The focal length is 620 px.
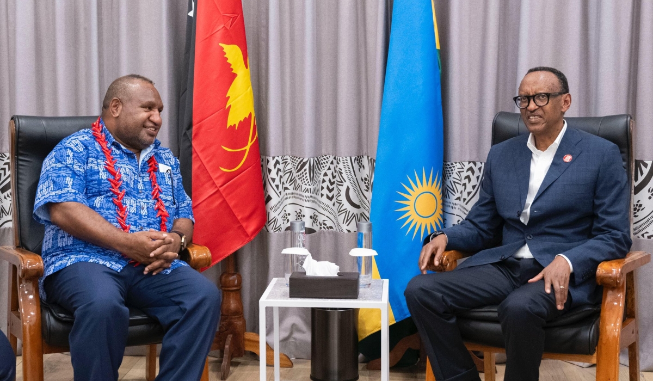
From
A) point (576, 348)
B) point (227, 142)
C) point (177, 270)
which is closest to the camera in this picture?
point (576, 348)

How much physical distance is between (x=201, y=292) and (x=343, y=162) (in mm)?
1037

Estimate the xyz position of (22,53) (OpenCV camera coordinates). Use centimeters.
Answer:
(-139, -62, 284)

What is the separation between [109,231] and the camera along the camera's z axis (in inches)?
83.5

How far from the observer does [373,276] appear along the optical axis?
2650mm

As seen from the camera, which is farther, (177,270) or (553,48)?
(553,48)

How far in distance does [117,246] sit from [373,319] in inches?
45.1

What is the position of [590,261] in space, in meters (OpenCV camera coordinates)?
(0.84, 0.23, 1.99)

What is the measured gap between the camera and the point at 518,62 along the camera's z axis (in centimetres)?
271

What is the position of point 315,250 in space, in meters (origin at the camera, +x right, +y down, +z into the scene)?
(-0.05, 0.29, 2.97)

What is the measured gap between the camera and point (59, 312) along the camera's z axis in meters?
1.99

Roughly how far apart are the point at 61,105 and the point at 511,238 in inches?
82.3

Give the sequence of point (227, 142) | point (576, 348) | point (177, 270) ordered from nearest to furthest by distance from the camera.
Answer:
point (576, 348)
point (177, 270)
point (227, 142)

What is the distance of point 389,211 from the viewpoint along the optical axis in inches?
103

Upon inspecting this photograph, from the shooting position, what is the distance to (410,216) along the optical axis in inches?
103

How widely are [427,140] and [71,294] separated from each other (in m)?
1.47

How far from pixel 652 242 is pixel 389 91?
129 centimetres

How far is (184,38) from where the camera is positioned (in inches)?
118

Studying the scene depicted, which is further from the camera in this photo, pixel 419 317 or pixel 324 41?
pixel 324 41

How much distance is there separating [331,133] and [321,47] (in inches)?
15.9

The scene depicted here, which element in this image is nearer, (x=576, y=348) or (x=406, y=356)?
(x=576, y=348)

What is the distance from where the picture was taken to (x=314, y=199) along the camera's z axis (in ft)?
9.64

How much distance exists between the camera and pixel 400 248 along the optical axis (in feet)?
8.59
